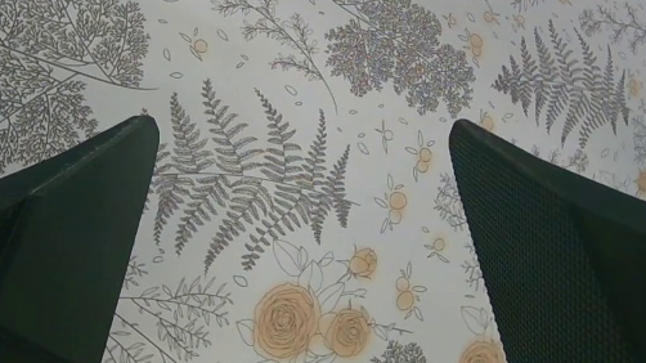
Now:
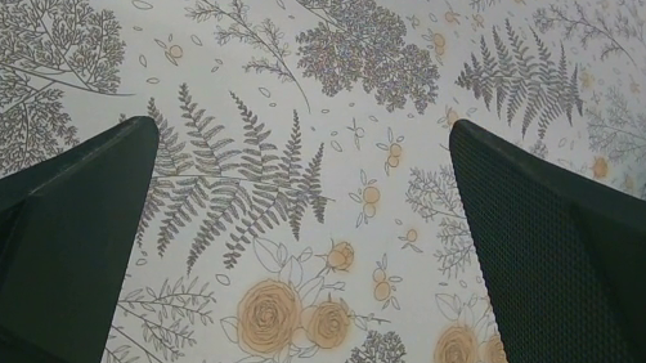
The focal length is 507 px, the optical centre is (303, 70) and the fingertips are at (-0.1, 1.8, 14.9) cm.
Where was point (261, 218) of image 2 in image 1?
[282, 220]
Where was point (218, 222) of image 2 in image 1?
[237, 222]
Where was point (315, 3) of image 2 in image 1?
out of view
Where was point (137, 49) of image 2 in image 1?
[161, 42]
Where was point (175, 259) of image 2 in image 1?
[193, 258]
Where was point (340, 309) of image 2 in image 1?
[360, 317]
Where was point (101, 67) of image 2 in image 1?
[124, 60]
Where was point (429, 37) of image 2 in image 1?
[465, 38]
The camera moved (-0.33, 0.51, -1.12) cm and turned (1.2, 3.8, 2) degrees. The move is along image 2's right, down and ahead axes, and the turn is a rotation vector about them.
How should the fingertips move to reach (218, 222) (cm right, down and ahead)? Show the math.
In image 1: (237, 222)
Lens distortion: small
Without the rotation = (237, 222) rotated by (-1.2, -3.8, -2) degrees = (208, 238)
Shift in y = 238 - 222 = 16 px
Pixels from centre = 238 - 70 = 168 px
Depth = (focal length * move down - pixels from centre * move ahead) / shift = (507 * 0.51 - 168 * (-1.12)) / 16 = (258.57 - (-188.16)) / 16 = 446.73 / 16 = 27.9 cm
Right of the camera = (x - centre x) * depth / focal length = (218 - 303) * 27.9 / 507 = -4.7 cm
Down from the camera = (y - centre y) * depth / focal length = (222 - 70) * 27.9 / 507 = 8.4 cm
Offset = (right, down, depth) - fingertips = (-4.7, 8.4, 27.9) - (-0.1, 1.8, 14.9) = (-4.6, 6.6, 13.0) cm
If I closed now, would that point be between the fingertips? no
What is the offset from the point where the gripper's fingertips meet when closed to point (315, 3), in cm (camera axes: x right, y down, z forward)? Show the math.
In image 1: out of view, so can't triangulate
Estimated depth ~ 33.9 cm
Right of the camera = (x - centre x) * depth / focal length = (315 - 303) * 33.9 / 507 = 0.8 cm
Down from the camera = (y - centre y) * depth / focal length = (3 - 70) * 33.9 / 507 = -4.5 cm
Offset = (right, down, depth) - fingertips = (0.8, -4.5, 33.9) - (-0.1, 1.8, 14.9) = (0.9, -6.3, 19.0) cm
If I closed now, would that point be between the fingertips? no
